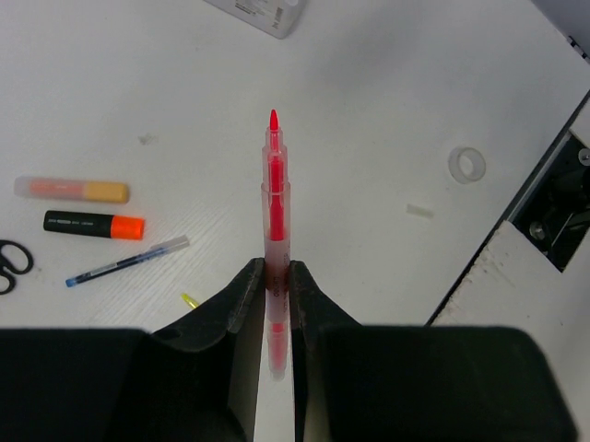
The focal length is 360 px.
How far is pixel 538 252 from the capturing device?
54.8cm

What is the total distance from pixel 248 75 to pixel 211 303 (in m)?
0.449

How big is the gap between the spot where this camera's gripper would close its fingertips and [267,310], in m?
0.020

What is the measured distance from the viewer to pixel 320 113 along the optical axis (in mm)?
499

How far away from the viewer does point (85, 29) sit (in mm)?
444

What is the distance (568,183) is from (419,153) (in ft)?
0.754

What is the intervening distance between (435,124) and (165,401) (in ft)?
1.874

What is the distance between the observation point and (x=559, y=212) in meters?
0.560

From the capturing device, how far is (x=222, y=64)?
1.565ft

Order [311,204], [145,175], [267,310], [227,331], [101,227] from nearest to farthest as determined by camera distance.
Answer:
[227,331], [267,310], [101,227], [145,175], [311,204]

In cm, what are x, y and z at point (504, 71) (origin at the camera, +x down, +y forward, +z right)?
(-25.1, 57.5, 34.4)

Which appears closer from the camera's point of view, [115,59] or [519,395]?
[519,395]

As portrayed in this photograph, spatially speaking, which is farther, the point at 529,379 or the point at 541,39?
the point at 541,39

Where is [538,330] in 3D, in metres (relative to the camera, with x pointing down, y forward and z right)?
(0.155, 0.532, 0.370)

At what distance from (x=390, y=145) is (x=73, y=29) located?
438 mm

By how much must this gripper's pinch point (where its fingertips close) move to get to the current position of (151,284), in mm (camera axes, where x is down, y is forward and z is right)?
(52, 278, -161)

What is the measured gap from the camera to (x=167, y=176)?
445 millimetres

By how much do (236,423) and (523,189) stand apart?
617 mm

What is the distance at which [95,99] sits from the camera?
43.7cm

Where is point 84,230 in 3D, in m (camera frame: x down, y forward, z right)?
(0.005, 0.406, -0.235)

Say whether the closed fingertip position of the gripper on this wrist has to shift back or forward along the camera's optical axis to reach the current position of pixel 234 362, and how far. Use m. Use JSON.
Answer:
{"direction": "back", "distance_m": 0.078}

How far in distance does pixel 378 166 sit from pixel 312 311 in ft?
1.468

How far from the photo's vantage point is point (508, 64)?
1.898 feet

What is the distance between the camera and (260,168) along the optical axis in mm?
472

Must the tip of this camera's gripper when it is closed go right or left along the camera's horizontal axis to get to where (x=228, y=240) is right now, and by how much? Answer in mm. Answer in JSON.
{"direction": "left", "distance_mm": 74}

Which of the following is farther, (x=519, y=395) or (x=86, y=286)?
(x=86, y=286)

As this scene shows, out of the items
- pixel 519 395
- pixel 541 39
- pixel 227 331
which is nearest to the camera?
pixel 519 395
